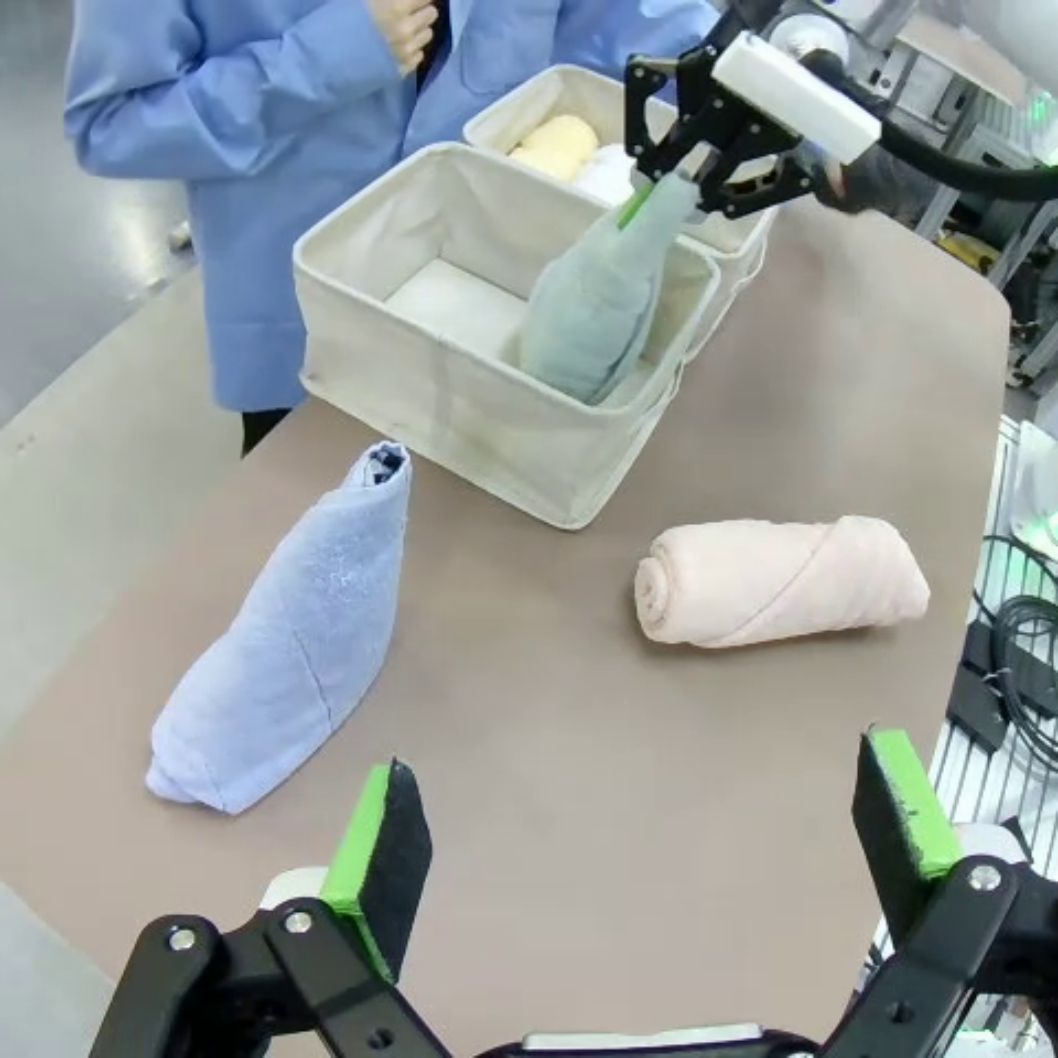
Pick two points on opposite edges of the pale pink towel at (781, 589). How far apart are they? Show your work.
Actual size ≈ 8.4 cm
Edges: (774, 525), (787, 637)
Apparent size = √((787 - 774)² + (637 - 525)²) = 113 px
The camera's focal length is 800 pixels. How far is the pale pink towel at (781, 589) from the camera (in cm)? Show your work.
Depth = focal length · actual size / apparent size = 800 · 8.4 / 113 = 59.5 cm
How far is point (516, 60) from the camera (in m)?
0.72
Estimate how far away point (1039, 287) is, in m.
2.33
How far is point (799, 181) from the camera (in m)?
0.41
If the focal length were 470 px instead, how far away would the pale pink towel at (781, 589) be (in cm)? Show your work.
Depth = focal length · actual size / apparent size = 470 · 8.4 / 113 = 34.9 cm
